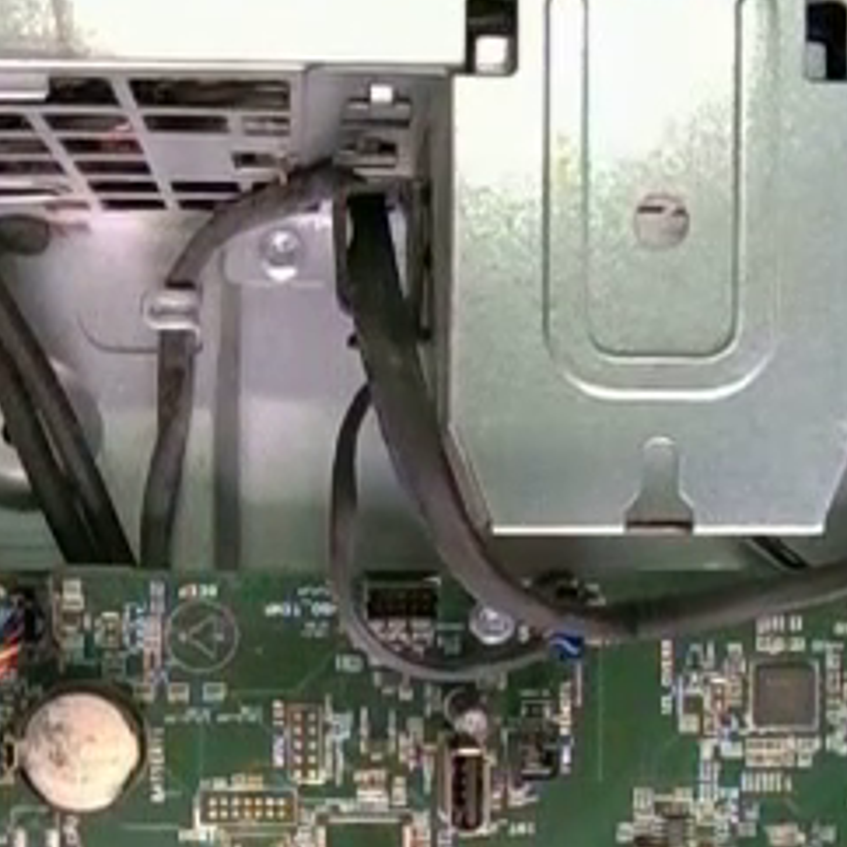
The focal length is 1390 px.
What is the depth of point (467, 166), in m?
0.158
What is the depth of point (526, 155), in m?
0.158
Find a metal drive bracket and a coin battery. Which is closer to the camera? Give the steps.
Metal drive bracket: at (652, 169), depth ≈ 15.8 cm
Coin battery: at (78, 747), depth ≈ 23.4 cm
Depths: 15.8 < 23.4
Closer to the camera: metal drive bracket
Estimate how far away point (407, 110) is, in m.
0.174
